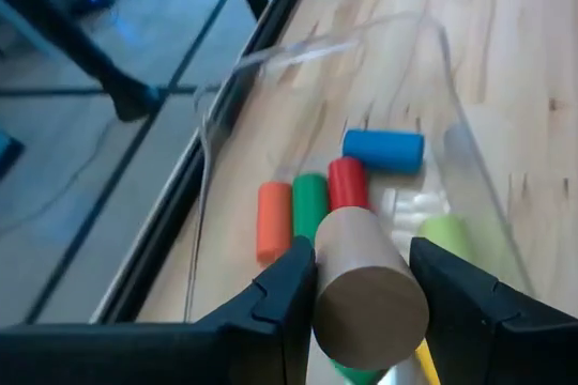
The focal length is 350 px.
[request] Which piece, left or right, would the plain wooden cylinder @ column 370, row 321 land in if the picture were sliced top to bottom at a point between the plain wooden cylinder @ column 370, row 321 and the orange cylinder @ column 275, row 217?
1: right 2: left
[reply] 1: right
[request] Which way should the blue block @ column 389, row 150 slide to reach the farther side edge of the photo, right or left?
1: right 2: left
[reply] 2: left
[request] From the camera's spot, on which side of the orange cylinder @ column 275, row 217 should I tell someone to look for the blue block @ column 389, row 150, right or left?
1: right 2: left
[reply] 1: right
